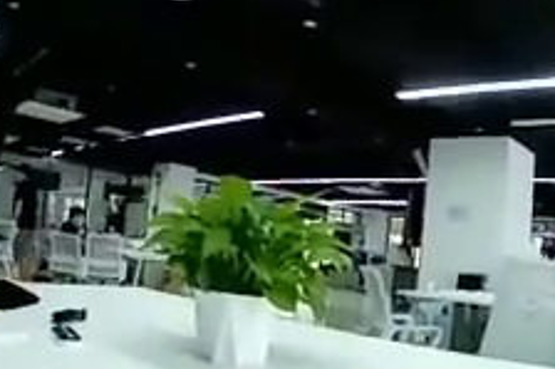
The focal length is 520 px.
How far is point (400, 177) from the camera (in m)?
5.467
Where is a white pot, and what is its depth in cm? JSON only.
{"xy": [231, 323], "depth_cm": 88.5}
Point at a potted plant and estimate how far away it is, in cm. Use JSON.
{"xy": [246, 253], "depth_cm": 85.9}
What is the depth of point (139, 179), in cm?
548.5
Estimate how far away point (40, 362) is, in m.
0.691
